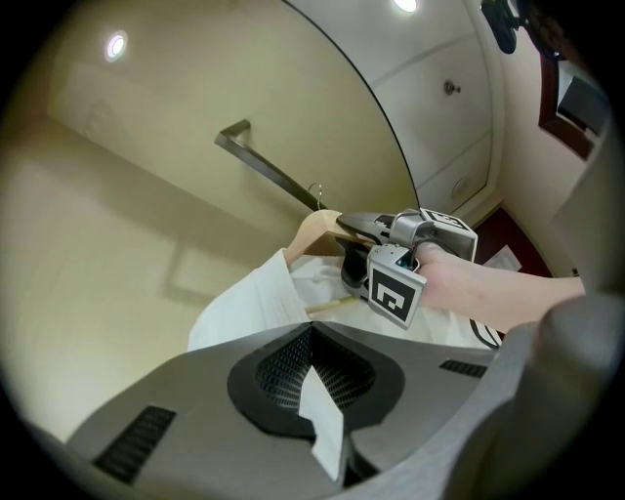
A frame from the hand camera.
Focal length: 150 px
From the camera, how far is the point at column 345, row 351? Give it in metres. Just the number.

0.068

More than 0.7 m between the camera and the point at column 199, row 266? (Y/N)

N

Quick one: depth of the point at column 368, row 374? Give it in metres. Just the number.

0.052

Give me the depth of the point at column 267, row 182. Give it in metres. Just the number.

0.470

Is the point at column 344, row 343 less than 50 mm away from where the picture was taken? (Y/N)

N

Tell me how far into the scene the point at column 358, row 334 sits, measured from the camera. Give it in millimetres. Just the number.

82

